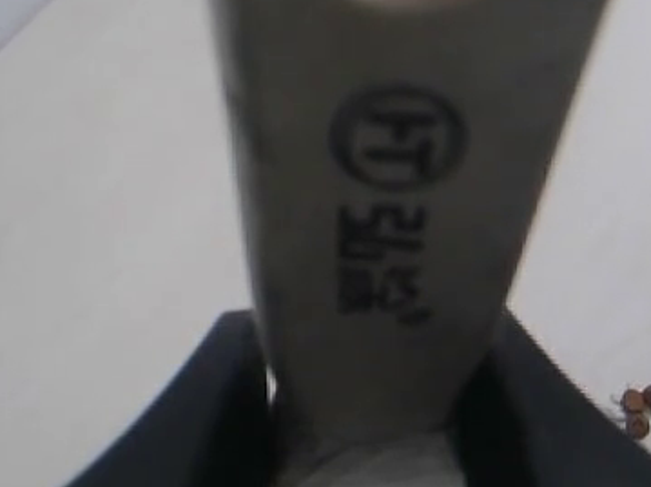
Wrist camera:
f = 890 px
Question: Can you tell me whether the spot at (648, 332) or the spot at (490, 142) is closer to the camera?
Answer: The spot at (490, 142)

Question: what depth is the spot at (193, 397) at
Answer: 95 millimeters

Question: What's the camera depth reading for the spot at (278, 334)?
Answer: 87 millimeters

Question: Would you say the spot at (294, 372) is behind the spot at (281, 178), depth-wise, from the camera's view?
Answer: Yes

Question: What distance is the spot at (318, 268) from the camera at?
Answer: 75 millimeters

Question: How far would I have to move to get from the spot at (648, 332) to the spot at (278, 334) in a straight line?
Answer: 276 millimeters

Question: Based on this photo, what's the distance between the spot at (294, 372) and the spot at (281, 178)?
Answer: 33 millimeters

